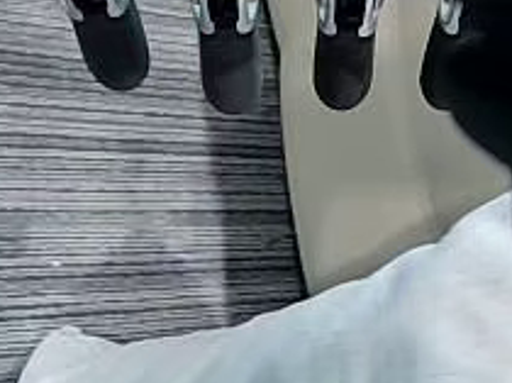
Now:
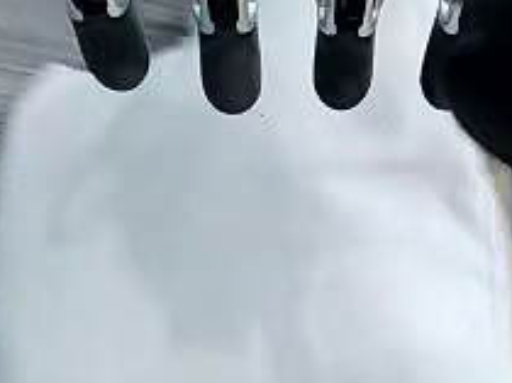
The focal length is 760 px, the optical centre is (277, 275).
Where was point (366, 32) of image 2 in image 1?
on the gripper
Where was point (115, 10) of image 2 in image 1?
on the gripper
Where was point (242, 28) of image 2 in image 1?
on the gripper
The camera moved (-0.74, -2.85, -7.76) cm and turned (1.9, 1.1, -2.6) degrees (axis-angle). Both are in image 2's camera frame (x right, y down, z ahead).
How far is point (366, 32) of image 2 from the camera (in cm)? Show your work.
Same point in image 1: it moves with the camera, so can't triangulate
Depth ≈ 17.9 cm
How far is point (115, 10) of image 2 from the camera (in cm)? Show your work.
Same point in image 1: it moves with the camera, so can't triangulate
Depth ≈ 16.0 cm
